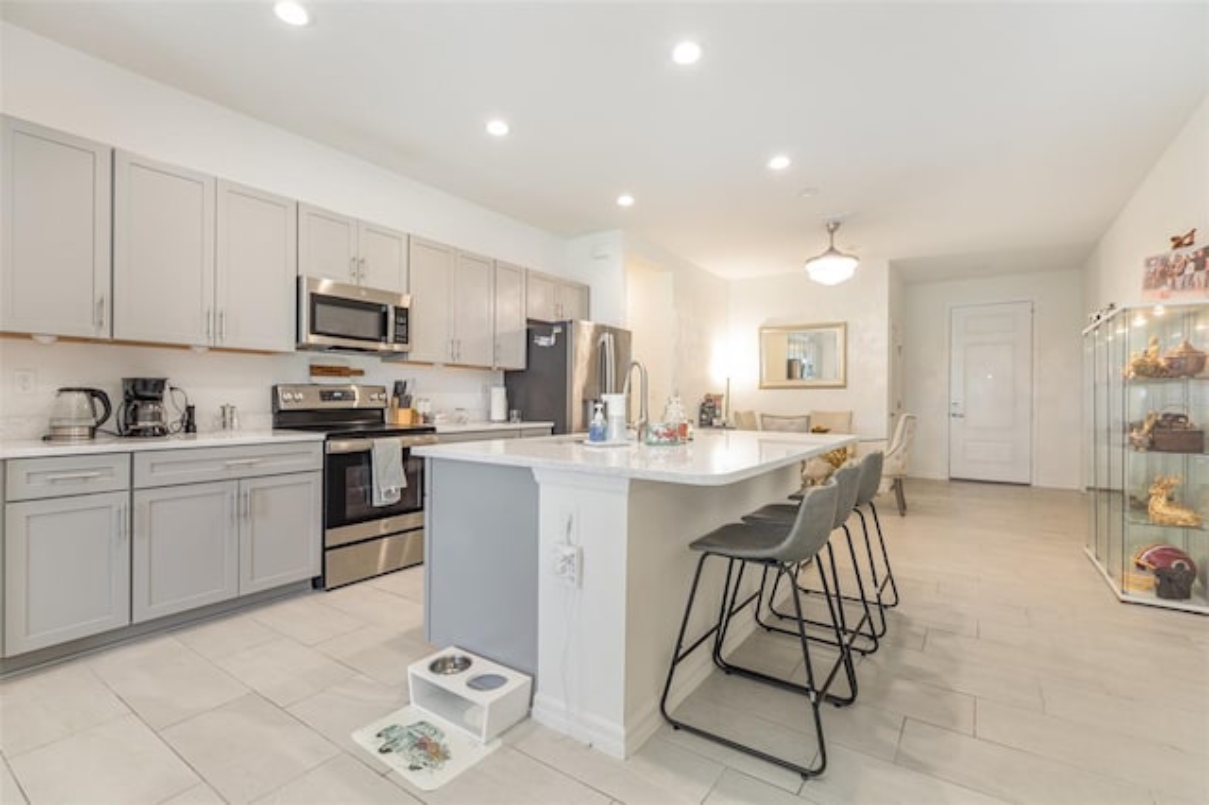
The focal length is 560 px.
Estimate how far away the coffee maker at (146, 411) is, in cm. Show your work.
Opposite edges: (143, 377), (143, 437)
True span ≈ 29.8 cm
Apparent span = 437 − 377 = 60 px
Depth = focal length × true span / apparent span = 560 × 29.8 / 60 = 278.1 cm
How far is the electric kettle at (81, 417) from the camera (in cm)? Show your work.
Opposite edges: (50, 414), (112, 414)
True span ≈ 28.1 cm
Apparent span = 112 − 50 = 62 px
Depth = focal length × true span / apparent span = 560 × 28.1 / 62 = 253.8 cm
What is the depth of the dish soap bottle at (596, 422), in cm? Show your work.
Opposite edges: (599, 401), (596, 443)
True span ≈ 18.2 cm
Apparent span = √((599 − 596)² + (443 − 401)²) = 42 px
Depth = focal length × true span / apparent span = 560 × 18.2 / 42 = 242.7 cm
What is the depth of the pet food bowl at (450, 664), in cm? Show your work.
Opposite edges: (428, 664), (472, 664)
True span ≈ 16.2 cm
Apparent span = 472 − 428 = 44 px
Depth = focal length × true span / apparent span = 560 × 16.2 / 44 = 206.2 cm
